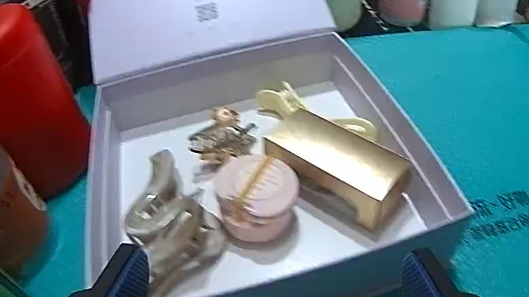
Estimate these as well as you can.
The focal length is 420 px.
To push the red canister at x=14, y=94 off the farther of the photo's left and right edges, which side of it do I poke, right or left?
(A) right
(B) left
B
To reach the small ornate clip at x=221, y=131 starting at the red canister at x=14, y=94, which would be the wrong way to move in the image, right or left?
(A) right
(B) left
B
